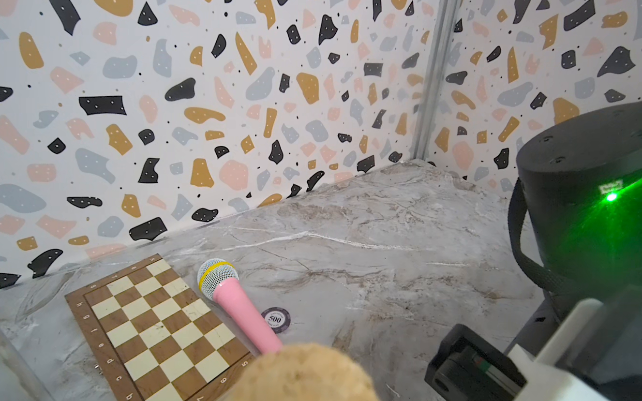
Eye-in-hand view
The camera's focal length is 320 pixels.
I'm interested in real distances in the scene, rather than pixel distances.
<question>So how far is point (x=140, y=289) from point (x=90, y=211)?</question>
<answer>approximately 17.9cm</answer>
<question>depth of point (x=90, y=211)</question>
<answer>approximately 48.0cm</answer>
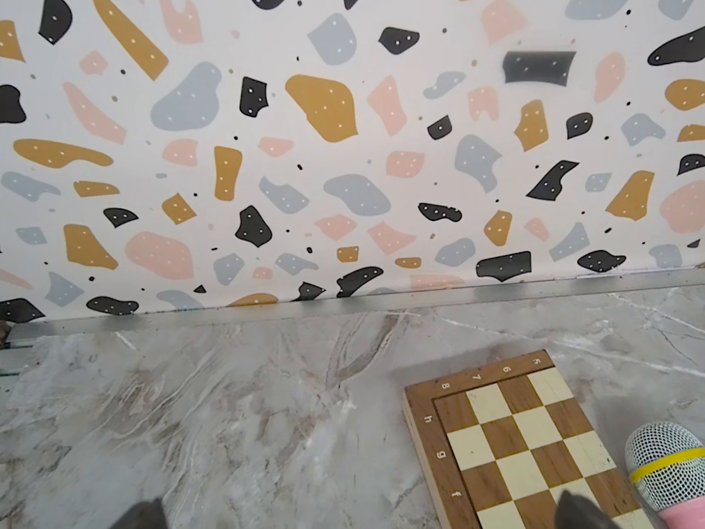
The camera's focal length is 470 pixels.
<question>So how far is point (x=168, y=495) from point (x=306, y=458)?</question>
<answer>approximately 10.4cm</answer>
<question>depth of point (x=664, y=365)</question>
<answer>approximately 39.0cm</answer>
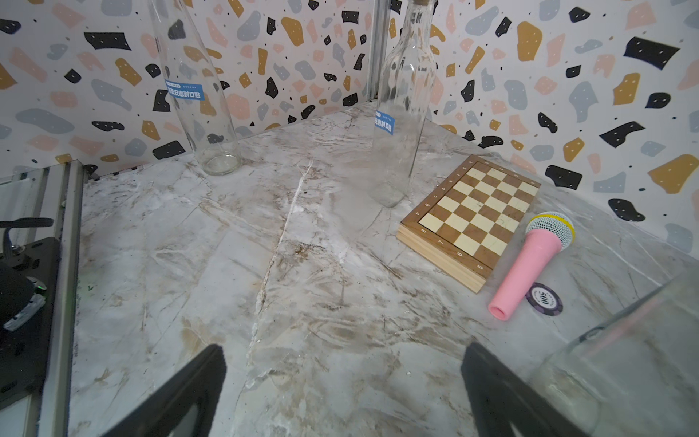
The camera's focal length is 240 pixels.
<question>So how far is point (x=530, y=173) from point (x=201, y=209)?</question>
<answer>approximately 61.2cm</answer>
<question>depth of point (x=256, y=91)</question>
<answer>approximately 58.0cm</answer>
